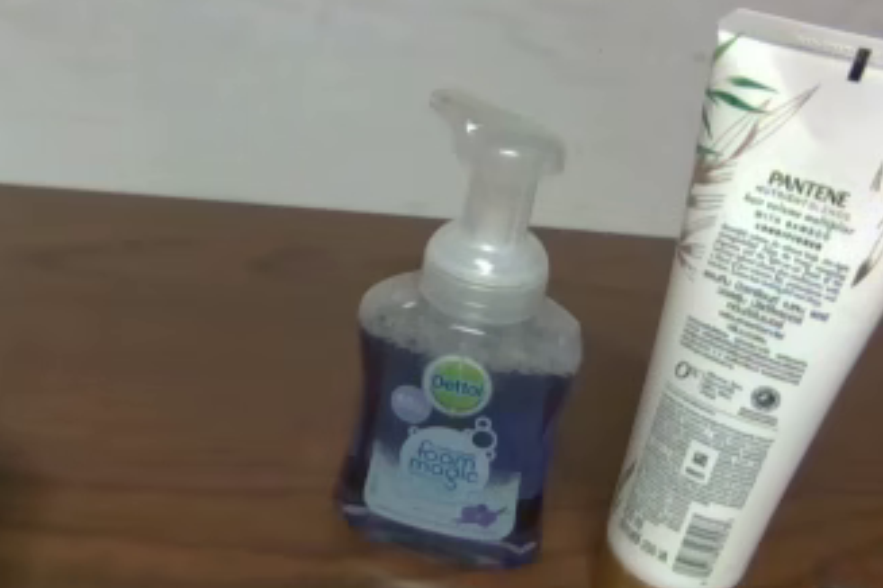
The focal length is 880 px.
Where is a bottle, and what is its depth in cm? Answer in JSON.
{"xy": [468, 341], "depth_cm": 28.7}
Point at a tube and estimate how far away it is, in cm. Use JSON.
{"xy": [851, 120], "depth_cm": 23.1}
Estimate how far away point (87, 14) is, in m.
0.54
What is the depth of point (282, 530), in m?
0.35
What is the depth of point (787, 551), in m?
0.37
